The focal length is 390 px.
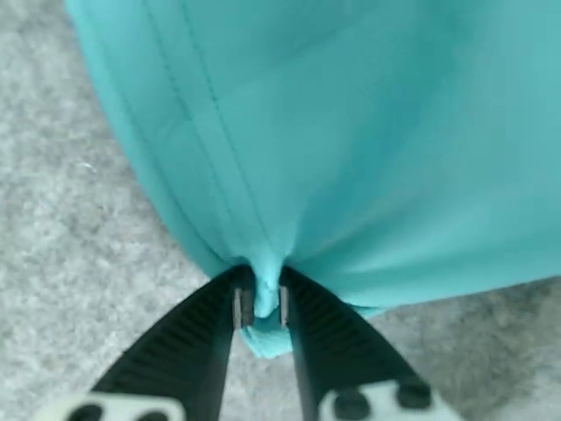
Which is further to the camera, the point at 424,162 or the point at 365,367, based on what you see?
the point at 424,162

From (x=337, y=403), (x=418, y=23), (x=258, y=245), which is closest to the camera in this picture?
(x=337, y=403)

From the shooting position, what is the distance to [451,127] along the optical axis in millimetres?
130

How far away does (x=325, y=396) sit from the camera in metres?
0.08

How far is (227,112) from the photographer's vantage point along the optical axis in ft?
0.41

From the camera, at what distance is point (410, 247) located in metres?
0.14

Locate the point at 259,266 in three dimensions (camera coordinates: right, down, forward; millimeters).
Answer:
(-7, 20, 140)

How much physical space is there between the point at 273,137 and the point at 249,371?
0.10 meters

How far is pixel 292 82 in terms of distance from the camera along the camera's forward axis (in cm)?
12.3

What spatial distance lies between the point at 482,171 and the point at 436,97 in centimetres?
2.9

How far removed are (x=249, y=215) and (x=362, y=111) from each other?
51 millimetres

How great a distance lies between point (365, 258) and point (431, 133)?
48 millimetres

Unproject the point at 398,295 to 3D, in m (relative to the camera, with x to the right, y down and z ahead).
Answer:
(0.043, 0.030, 0.143)

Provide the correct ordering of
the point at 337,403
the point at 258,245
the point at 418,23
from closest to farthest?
the point at 337,403
the point at 418,23
the point at 258,245

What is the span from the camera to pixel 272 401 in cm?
17.0

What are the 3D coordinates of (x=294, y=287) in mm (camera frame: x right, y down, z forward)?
(5, 23, 119)

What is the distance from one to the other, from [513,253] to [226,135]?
0.10 meters

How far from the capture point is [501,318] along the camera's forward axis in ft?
0.51

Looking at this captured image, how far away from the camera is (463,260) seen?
140mm

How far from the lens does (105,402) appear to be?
0.240 feet

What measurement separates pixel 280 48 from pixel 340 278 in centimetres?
8.0

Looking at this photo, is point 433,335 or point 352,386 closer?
point 352,386

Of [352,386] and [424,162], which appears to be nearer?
[352,386]
